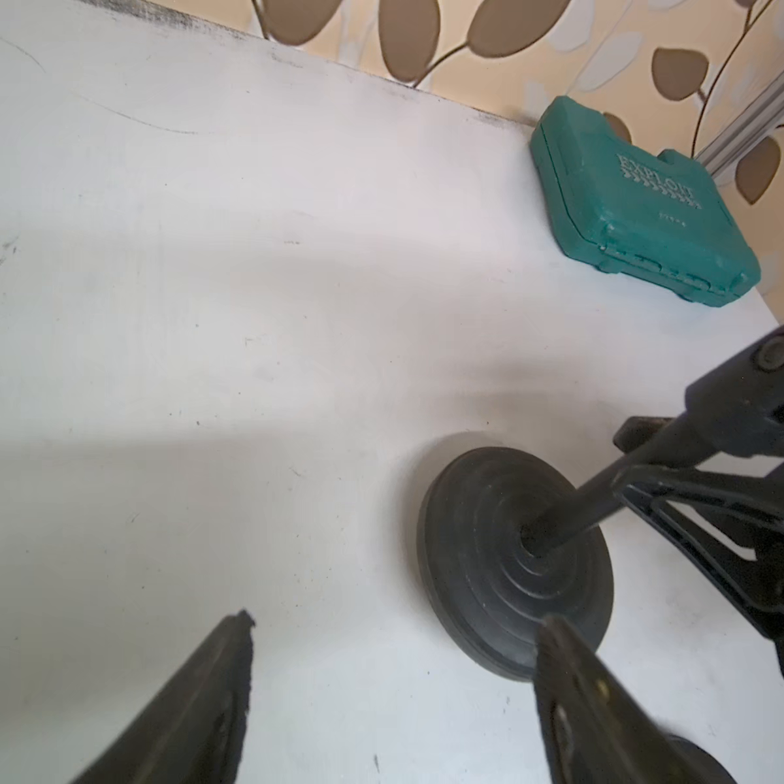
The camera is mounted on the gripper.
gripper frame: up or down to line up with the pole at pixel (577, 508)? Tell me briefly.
Move down.

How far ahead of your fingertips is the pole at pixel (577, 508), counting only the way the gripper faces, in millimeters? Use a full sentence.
The forward distance from the fingertips along the tool axis to the pole at pixel (577, 508) is 92 mm.

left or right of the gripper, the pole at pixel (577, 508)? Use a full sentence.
Measured against the claw, the pole at pixel (577, 508) lies right.

